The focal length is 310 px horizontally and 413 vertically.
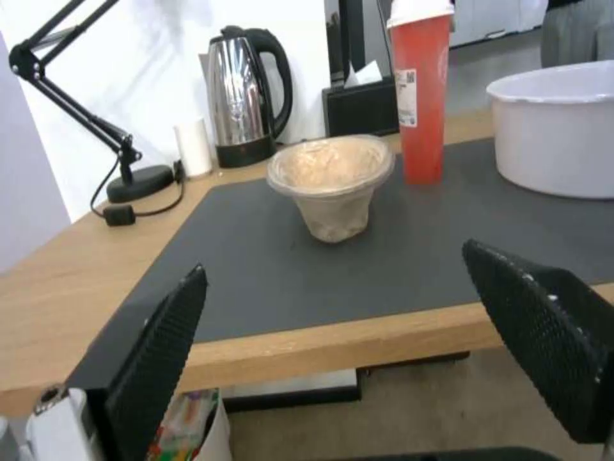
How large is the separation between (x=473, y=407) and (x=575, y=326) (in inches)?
52.01

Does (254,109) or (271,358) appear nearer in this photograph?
(271,358)

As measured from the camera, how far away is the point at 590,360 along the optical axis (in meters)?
0.069

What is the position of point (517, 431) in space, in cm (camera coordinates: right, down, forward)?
(71.2, 50.6, 109.3)

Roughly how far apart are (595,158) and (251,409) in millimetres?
1258

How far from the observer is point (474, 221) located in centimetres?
36.3

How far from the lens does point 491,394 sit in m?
1.210

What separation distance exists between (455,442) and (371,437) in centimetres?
28.2

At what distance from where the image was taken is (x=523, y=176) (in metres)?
0.401

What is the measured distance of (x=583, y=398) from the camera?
0.236 feet

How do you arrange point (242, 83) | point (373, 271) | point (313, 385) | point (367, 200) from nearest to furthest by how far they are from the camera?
point (373, 271) < point (367, 200) < point (242, 83) < point (313, 385)

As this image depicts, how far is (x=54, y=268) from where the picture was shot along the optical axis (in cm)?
45.8

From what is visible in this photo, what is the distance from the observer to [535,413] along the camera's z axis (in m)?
1.132

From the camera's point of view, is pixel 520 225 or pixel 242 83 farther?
pixel 242 83

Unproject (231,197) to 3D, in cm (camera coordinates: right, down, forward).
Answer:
(-14.2, -5.0, 58.1)

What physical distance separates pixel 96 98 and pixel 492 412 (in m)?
1.495

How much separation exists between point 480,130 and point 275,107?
1.618 ft

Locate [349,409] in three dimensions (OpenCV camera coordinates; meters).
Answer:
(0.158, 0.514, 1.244)

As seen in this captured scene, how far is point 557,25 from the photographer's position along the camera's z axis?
1.073 metres

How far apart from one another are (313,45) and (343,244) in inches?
22.99

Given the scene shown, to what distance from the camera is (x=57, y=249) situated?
1.698ft

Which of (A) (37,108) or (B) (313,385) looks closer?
(A) (37,108)

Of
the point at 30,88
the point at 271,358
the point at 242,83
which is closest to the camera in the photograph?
the point at 271,358
